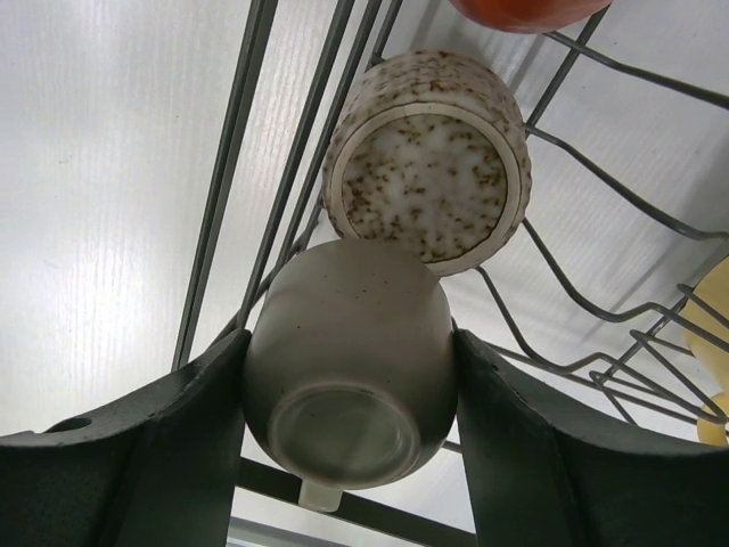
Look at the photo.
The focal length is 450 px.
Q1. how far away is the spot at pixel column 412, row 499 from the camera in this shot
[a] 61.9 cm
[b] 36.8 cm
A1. [b] 36.8 cm

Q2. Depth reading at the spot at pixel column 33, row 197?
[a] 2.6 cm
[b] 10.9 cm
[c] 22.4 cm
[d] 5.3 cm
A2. [c] 22.4 cm

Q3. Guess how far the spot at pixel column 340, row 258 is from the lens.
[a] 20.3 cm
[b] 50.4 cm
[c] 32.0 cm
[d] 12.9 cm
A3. [d] 12.9 cm

